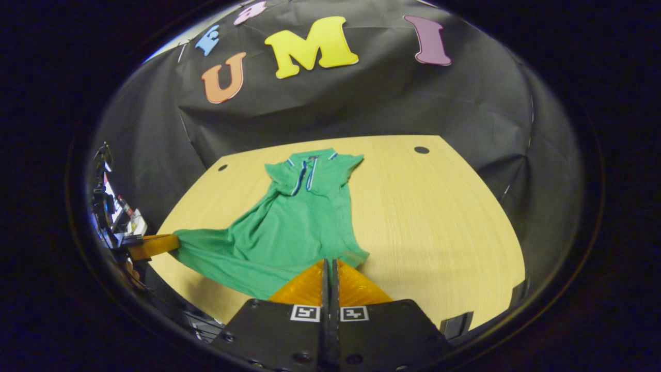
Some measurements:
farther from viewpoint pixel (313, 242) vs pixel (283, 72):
Pixel (283, 72).
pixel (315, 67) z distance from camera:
0.457 meters.
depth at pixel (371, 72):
0.439 meters.
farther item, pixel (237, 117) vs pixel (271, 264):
Pixel (237, 117).
